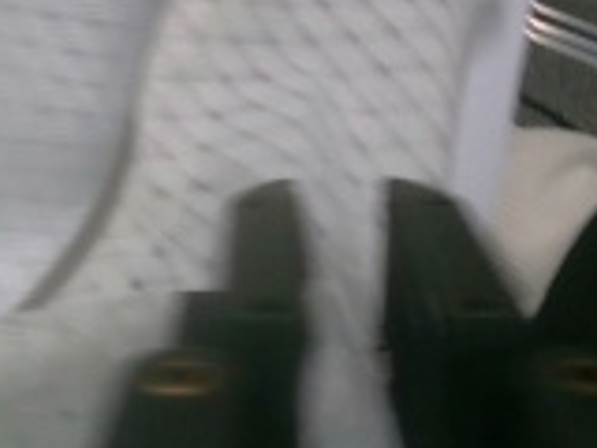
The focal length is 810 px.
From where this photo was taken, how far away is the spot at (378, 9)? I need it in inches. Tell me briefly.
The spot at (378, 9) sits about 6.1 inches away.
Quick one: depth of the spot at (251, 28)? I need it in inches. Tell me briefly.
It's about 5.9 inches away.
What distance separates the spot at (408, 121) from the camera? I need it in inches. Tell me briefly.
It's 5.6 inches away.
what's the real distance the spot at (251, 28) to the spot at (393, 169)
I need it in inches. Tell me briefly.
Best guess: 1.5 inches.
Given the spot at (393, 169) and the spot at (124, 35), return the one farther from the camera. Tell me briefly.
The farther one is the spot at (124, 35).
Give me the direct distance from the spot at (408, 121) to the spot at (580, 446). I need it in inches. Tell me briefly.
Approximately 3.4 inches.
What is the depth separation between the spot at (580, 446) and the spot at (169, 80), the farther of the two? I need it in inches. Tell me briefly.
Roughly 3.1 inches.
